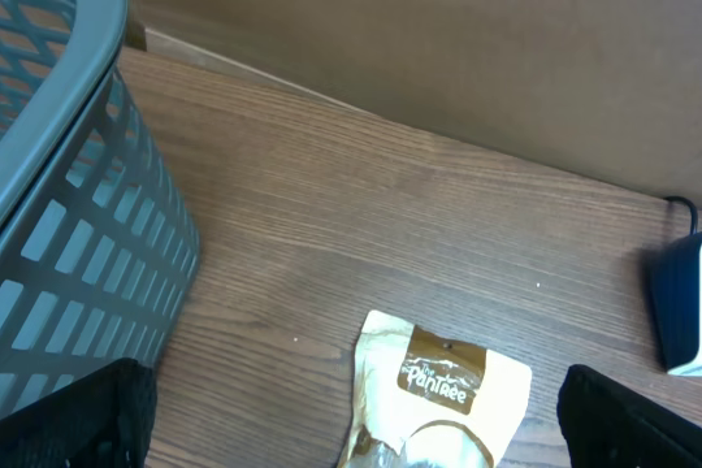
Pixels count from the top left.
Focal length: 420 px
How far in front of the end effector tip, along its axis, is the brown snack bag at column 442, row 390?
192 mm
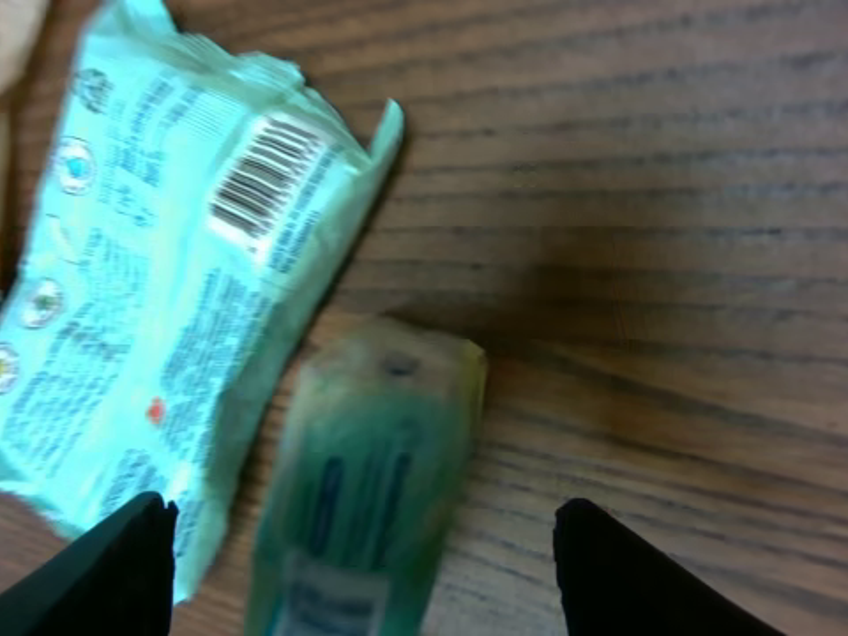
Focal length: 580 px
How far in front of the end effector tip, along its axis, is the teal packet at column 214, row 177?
42 mm
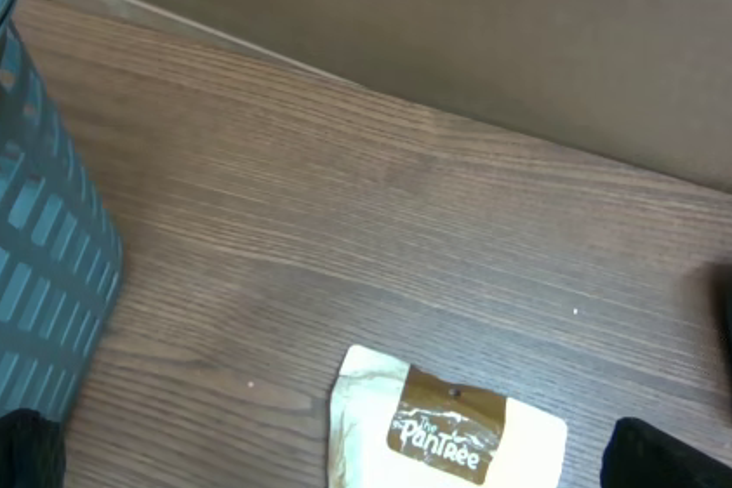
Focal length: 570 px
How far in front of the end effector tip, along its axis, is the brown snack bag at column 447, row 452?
192 mm
